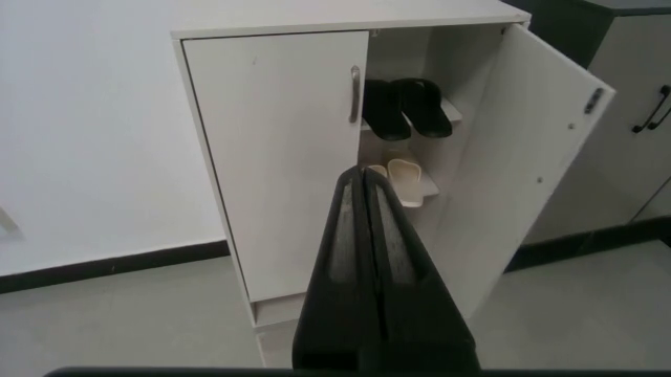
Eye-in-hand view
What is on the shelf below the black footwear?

Light-coloured footwear

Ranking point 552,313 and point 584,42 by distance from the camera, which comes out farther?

Point 552,313

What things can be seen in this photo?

Cabinets, shoes, a wall, a floor and a gripper

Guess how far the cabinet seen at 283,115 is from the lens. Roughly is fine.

439 mm

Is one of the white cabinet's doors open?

Yes, its right door is open.

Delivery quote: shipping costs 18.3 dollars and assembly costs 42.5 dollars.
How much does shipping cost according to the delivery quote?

18.3 dollars

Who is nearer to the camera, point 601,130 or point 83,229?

Point 601,130

